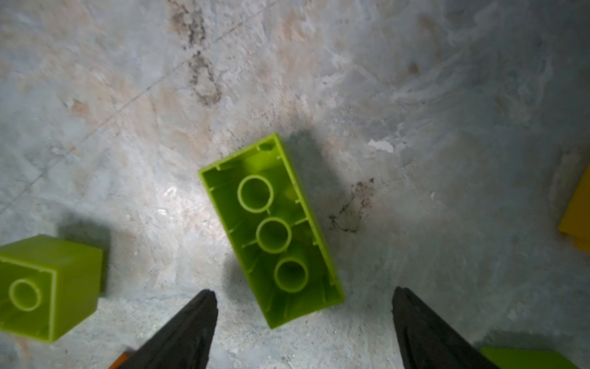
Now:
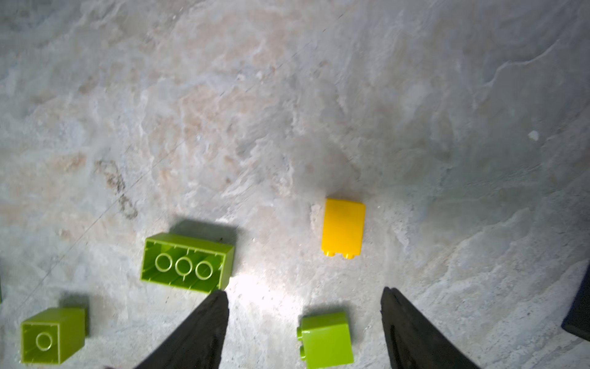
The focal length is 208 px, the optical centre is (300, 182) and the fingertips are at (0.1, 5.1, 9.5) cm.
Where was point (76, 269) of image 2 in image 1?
[93, 177]
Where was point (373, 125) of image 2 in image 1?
out of view
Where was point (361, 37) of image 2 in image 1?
out of view
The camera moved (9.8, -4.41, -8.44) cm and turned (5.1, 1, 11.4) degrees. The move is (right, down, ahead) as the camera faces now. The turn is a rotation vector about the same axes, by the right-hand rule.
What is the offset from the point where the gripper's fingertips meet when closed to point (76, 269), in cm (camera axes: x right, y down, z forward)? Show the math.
Match in image 1: (93, 177)
Lens distortion: small, but non-square pixels can throw off triangulation
Estimated depth ~ 18.0 cm
Right of the camera ~ -19.5 cm
Down from the camera ~ 7.1 cm
From the fingertips = (right, down, depth) - fingertips = (-19.5, 7.1, 18.0) - (0.1, 5.1, 9.5) = (-19.6, 2.0, 8.5) cm
If I closed now, would that point be between the fingertips? no
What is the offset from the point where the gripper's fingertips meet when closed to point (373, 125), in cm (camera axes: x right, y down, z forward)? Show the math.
Match in image 1: out of view, so can't triangulate
Estimated depth ~ 17.3 cm
Right of the camera ~ 6.1 cm
Down from the camera ~ -4.4 cm
From the fingertips = (right, down, depth) - fingertips = (6.1, -4.4, 17.3) - (0.1, 5.1, 9.5) = (6.0, -9.5, 7.8) cm
If I closed now, would that point be between the fingertips? no
